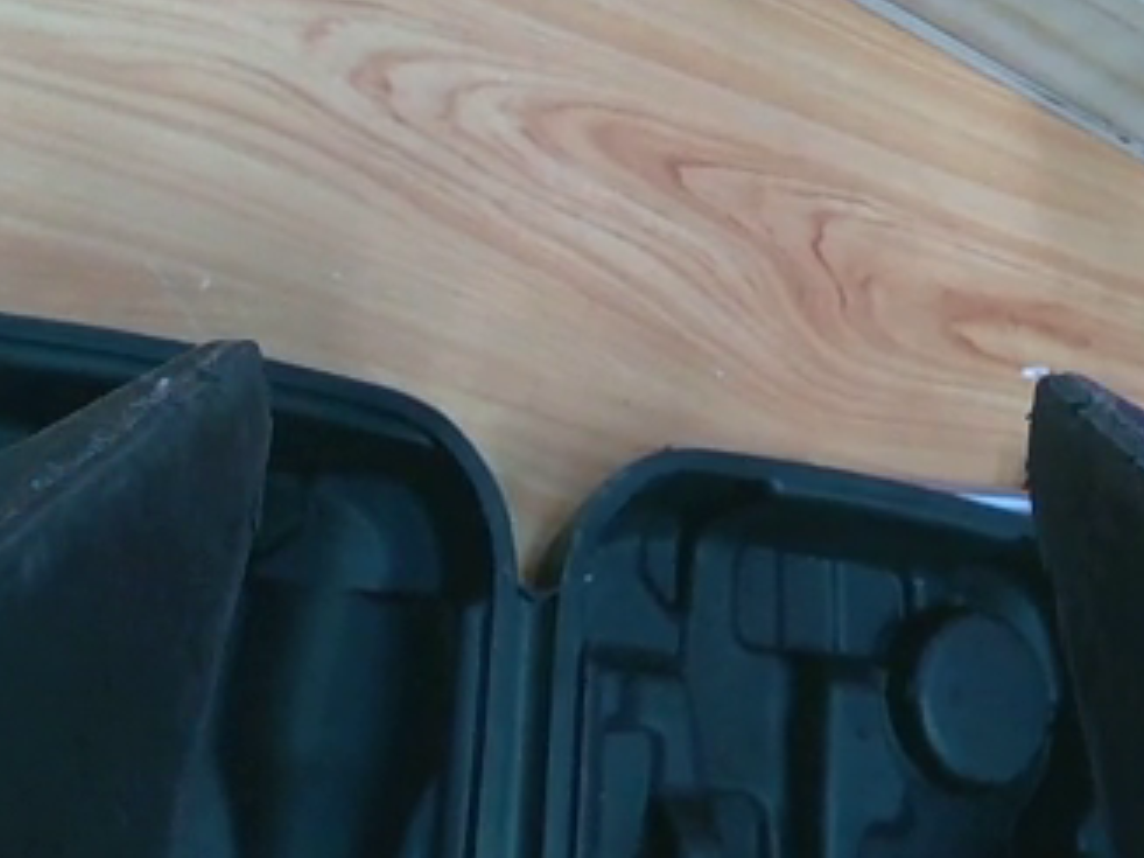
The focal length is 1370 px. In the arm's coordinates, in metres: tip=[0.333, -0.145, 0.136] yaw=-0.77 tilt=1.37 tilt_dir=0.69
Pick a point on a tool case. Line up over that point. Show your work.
Tool case: pixel (736, 789)
Going straight down, the gripper lands at: (337, 582)
Error right in the image ≈ 0.084 m
Error up in the image ≈ -0.029 m
Image right, in the arm's axes = (cos(yaw), sin(yaw)) = (cos(-0.77), sin(-0.77)) = (0.718, -0.696)
Image up, in the arm's axes = (-sin(yaw), cos(yaw)) = (0.696, 0.718)
Move = error right × image right + error up × image up = 0.084 × (0.718, -0.696) + (-0.029) × (0.696, 0.718) = (0.040, -0.079) m
Target = tip + move = (0.333, -0.145) + (0.040, -0.079) = (0.373, -0.224) m
Length of the move = √(0.040² + (-0.079)²) = 0.089 m
Already lined up (within 0.02 m)? 0.089 ≥ 0.02, so no
